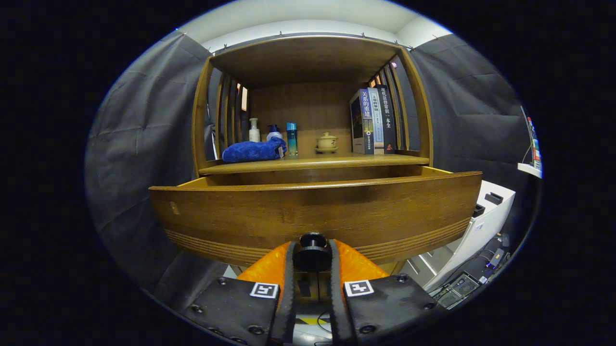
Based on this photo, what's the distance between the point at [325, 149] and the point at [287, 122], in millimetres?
Around 226 millimetres
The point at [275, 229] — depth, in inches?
Around 6.3 inches
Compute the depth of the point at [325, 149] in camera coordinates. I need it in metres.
Around 0.555 metres
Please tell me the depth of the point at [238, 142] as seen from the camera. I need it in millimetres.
Around 525 millimetres
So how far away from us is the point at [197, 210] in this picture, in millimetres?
Around 158 millimetres
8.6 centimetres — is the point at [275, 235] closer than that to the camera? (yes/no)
No
